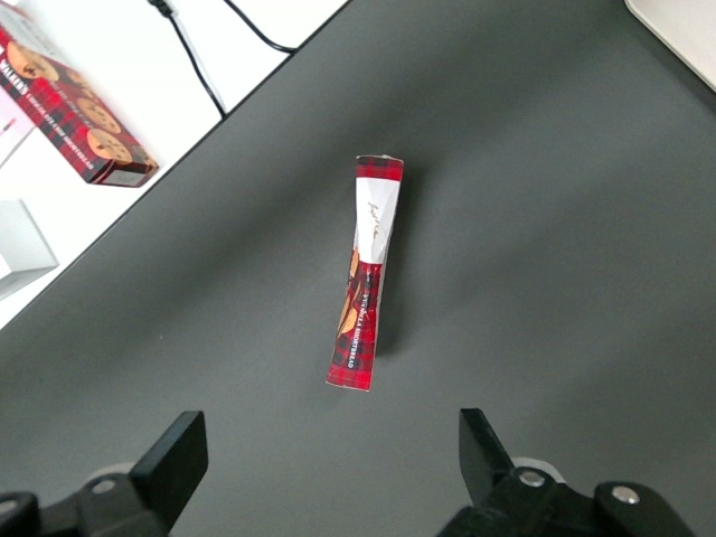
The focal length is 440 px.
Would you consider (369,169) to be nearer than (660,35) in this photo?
Yes

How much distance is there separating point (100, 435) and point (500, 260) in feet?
1.778

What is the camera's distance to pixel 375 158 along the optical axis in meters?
0.373

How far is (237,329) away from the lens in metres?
0.515

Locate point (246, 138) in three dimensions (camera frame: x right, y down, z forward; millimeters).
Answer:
(-129, -153, 485)

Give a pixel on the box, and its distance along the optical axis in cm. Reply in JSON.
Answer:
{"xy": [366, 274], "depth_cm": 37.7}

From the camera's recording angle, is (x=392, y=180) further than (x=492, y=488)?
Yes

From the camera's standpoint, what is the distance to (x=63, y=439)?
56.1 centimetres

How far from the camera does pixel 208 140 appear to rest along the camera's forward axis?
49.0 cm

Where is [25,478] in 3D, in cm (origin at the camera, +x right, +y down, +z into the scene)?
(-44.6, 27.0, 57.4)

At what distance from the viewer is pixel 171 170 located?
0.504m

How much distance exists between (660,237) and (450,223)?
8.58 inches

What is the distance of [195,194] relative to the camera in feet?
1.640

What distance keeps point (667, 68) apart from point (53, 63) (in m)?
0.638

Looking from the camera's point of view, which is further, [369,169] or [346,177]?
[346,177]

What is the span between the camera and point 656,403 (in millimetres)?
472

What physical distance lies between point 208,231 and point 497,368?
366 mm

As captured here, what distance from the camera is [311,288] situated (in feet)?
1.636
